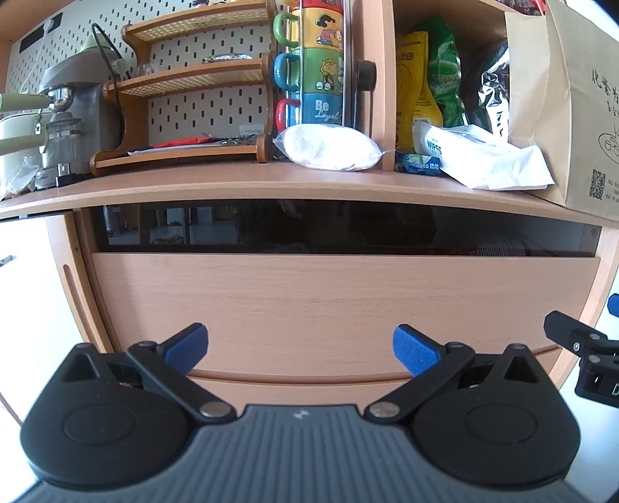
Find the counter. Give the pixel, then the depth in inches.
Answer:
(232, 186), 8.3 inches
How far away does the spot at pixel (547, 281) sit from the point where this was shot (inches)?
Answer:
about 10.9 inches
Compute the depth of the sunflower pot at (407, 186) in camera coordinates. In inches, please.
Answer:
sunflower pot not found
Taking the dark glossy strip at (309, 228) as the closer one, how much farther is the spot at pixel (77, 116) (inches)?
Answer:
about 3.3 inches
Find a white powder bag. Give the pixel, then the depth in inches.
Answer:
(329, 149), 10.8 inches
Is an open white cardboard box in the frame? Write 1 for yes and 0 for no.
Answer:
0
